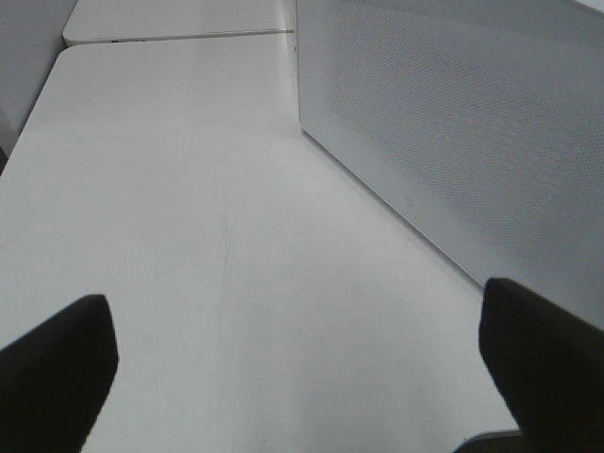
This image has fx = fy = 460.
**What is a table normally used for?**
Holding or working on things

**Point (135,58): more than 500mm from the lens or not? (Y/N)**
Y

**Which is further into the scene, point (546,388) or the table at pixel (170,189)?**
The table at pixel (170,189)

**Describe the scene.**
A mostly bare, pale surface fills much of the view, with a large grey panel or block at the upper right. Two dark gripper fingers reach in from the lower left and right edges. No small objects are lying on the pale surface.

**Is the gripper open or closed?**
Open

